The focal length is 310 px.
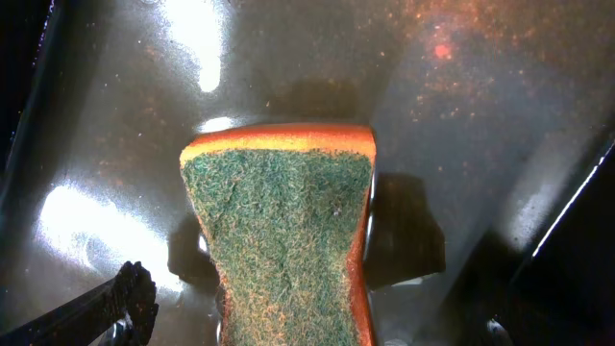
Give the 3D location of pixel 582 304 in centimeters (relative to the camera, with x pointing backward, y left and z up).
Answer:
(-9.0, -8.0, -3.8)

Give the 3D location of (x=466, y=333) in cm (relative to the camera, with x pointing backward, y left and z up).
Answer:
(-11.3, -5.8, -5.8)

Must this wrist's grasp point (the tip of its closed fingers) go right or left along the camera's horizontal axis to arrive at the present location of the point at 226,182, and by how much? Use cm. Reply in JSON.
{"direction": "left", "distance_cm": 2.3}

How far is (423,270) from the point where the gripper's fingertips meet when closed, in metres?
0.04

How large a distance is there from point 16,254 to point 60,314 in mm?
71

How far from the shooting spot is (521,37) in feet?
0.32

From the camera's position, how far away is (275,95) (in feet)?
0.33

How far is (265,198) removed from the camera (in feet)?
0.29

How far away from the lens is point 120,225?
0.11 meters

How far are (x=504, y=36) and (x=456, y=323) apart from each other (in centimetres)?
10.0

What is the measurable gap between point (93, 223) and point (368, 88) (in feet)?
0.34

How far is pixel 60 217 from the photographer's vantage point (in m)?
0.11

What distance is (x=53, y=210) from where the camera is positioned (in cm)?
10.8

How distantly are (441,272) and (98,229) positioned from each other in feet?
0.40

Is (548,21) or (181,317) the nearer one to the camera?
(548,21)

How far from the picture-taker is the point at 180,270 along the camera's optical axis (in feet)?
0.37

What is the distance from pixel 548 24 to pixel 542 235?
0.226ft

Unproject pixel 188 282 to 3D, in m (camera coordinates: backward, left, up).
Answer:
(-0.112, 0.043, -0.039)

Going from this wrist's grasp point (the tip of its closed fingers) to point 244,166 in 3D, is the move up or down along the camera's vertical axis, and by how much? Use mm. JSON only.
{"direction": "up", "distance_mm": 36}

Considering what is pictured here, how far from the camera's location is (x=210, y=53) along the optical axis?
9.8cm

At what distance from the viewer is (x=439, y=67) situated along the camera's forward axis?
98 millimetres

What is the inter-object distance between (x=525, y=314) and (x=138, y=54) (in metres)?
0.13

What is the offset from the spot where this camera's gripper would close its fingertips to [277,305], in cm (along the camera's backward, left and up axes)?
(0.0, 0.9, -0.7)
